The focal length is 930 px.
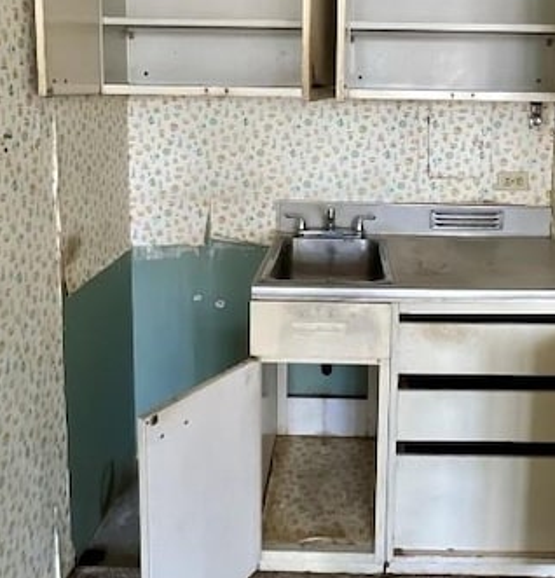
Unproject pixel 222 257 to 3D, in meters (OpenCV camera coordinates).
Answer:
(-0.19, -0.11, 3.31)

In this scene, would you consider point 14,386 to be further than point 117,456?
No

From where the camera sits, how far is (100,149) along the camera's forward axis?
2.91 metres

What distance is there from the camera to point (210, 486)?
2.26 m

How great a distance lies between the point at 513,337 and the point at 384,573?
0.77 m

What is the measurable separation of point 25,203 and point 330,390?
1535 millimetres

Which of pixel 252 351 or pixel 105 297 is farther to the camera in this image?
pixel 105 297

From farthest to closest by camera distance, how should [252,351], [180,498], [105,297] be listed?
[105,297] > [252,351] > [180,498]

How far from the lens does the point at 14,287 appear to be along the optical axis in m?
2.17

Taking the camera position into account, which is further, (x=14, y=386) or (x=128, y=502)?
(x=128, y=502)

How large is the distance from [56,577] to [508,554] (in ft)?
4.07

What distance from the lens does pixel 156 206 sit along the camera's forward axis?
3.30m

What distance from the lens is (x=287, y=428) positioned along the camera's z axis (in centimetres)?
347

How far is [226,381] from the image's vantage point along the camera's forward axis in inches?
90.7

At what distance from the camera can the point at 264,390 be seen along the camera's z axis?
2903mm

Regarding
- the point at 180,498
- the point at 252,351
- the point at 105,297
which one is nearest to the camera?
the point at 180,498

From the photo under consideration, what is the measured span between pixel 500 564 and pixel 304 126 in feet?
5.15

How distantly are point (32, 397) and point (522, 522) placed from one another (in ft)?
4.48

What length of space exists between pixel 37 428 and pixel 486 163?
173cm

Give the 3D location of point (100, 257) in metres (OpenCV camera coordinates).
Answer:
(-0.55, -0.10, 2.93)

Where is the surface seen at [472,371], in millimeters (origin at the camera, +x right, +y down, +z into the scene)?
(523, 221, 2454)

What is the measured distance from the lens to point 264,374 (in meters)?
2.93

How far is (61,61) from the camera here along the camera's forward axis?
93.0 inches
